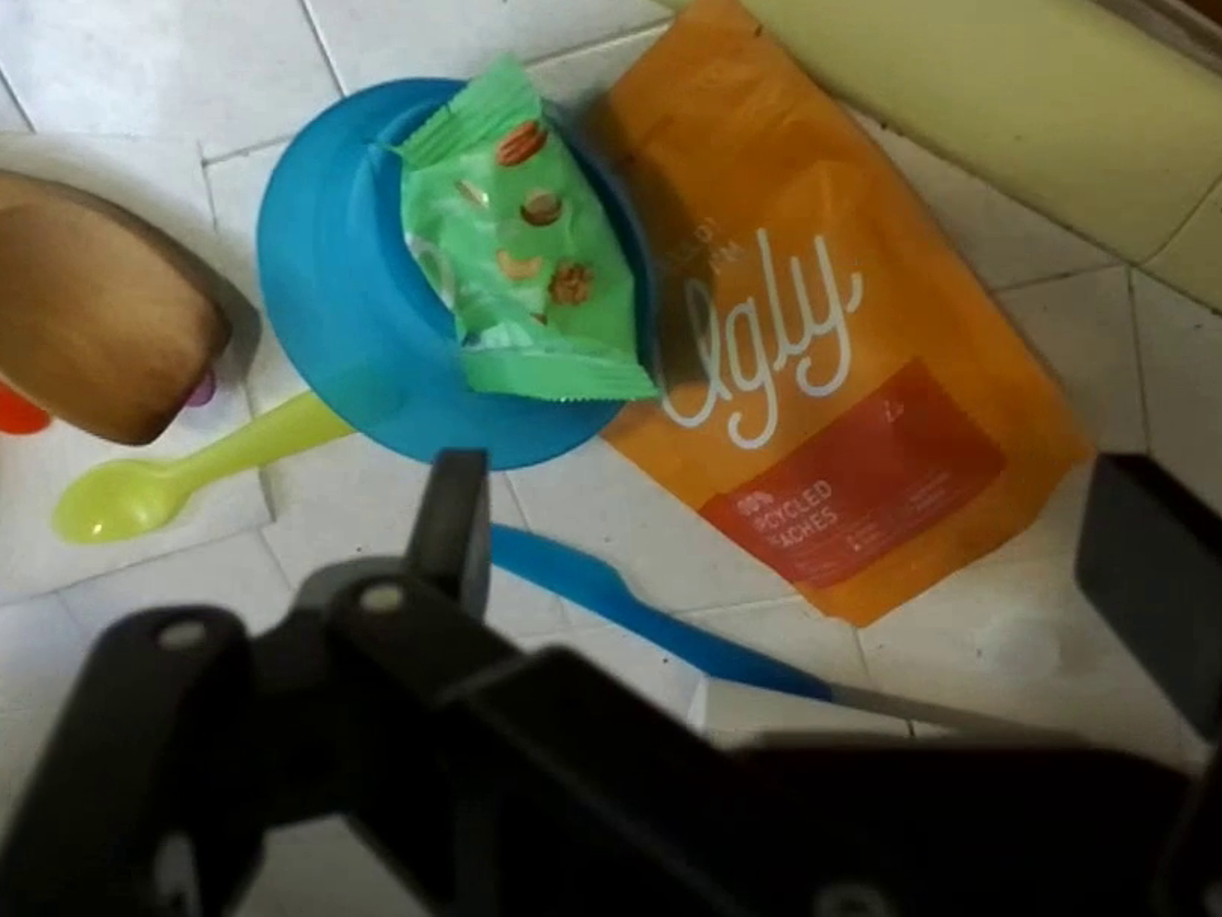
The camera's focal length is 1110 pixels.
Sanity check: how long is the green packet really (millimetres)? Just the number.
94
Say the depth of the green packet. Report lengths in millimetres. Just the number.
297
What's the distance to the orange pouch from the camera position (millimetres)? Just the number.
328
